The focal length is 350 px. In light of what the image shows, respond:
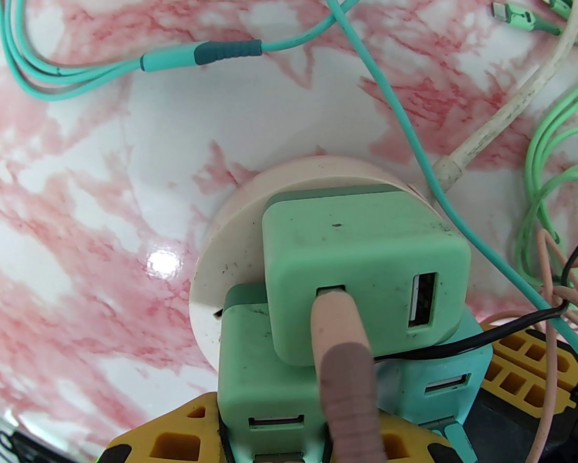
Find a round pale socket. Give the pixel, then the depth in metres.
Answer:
(214, 271), 0.106 metres

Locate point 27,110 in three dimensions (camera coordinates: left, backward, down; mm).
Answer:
(121, -119, -58)

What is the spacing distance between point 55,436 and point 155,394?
0.15 meters

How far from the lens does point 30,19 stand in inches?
4.05

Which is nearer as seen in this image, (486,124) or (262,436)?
(262,436)

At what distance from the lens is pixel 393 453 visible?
2.47 inches

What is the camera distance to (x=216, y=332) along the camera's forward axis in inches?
4.53

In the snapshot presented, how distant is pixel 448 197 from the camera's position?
13.5 centimetres

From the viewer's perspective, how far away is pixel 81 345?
16.4 centimetres

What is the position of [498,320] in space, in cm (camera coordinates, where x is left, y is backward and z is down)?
(-11.0, -15.3, 4.5)

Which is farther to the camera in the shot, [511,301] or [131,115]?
[511,301]

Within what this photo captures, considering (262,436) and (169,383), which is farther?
(169,383)

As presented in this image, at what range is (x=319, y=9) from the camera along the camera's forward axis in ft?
0.36

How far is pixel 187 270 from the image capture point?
147mm

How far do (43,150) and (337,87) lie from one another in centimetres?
13.2

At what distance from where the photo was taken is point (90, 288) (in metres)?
0.15

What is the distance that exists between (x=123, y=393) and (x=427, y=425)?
17.5 centimetres

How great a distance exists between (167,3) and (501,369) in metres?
0.18
